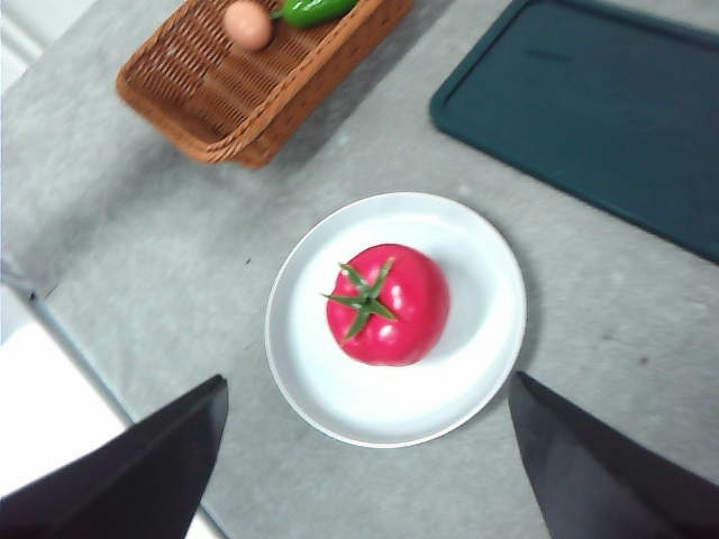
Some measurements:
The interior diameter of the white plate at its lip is 0.177 meters.
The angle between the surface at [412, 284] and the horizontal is 22°.
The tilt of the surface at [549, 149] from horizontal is 1°.
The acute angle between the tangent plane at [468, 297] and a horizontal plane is 3°.
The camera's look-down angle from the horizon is 60°.
